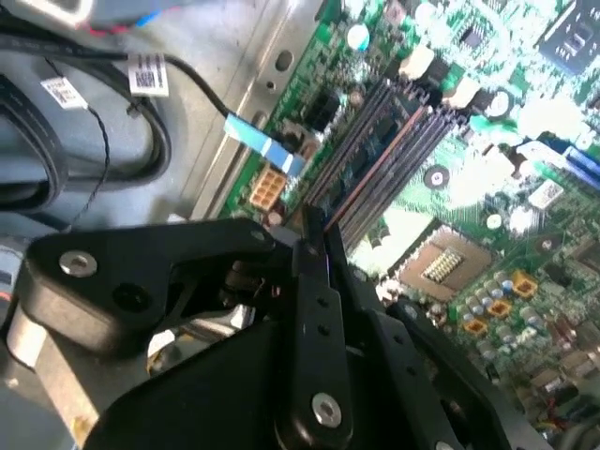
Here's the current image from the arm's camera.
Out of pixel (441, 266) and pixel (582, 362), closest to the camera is pixel (441, 266).
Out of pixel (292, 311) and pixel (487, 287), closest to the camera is pixel (292, 311).
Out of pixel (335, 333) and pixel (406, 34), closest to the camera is pixel (335, 333).
